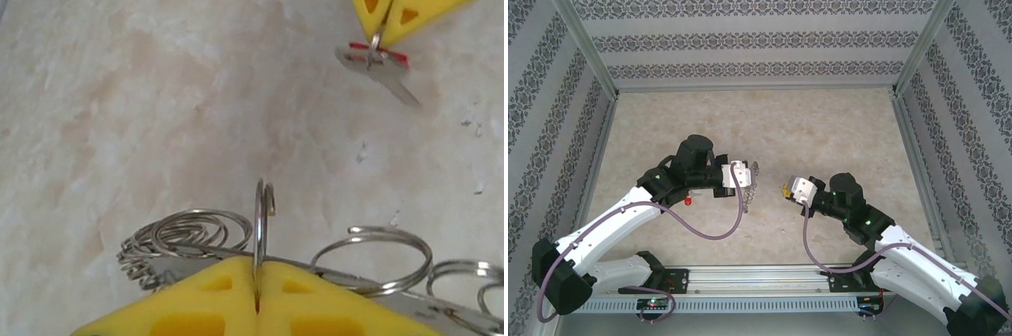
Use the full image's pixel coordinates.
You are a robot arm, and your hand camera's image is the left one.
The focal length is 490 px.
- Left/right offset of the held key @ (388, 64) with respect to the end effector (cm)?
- 4.5 centimetres to the right
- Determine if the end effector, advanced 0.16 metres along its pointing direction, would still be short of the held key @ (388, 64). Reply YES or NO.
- NO
